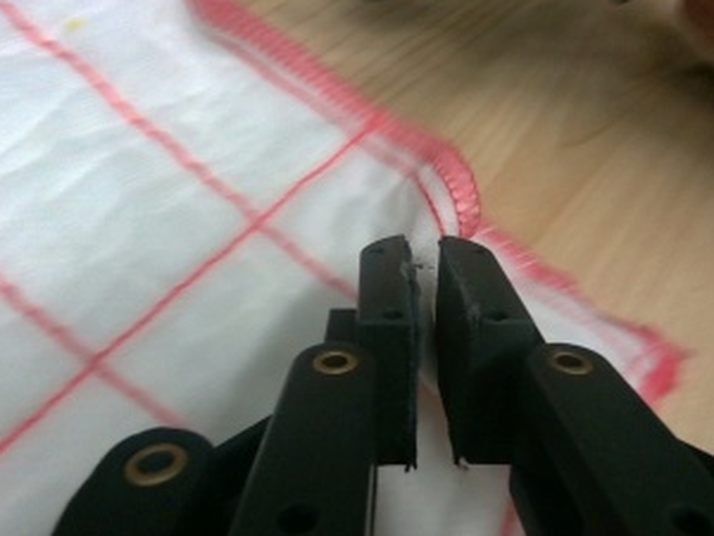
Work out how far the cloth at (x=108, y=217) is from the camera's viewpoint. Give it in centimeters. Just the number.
12.3

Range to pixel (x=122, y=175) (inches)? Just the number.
5.1

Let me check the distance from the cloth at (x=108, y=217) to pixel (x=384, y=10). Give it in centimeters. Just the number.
11.2

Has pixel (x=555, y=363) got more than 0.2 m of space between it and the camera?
no

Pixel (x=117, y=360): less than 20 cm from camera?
yes

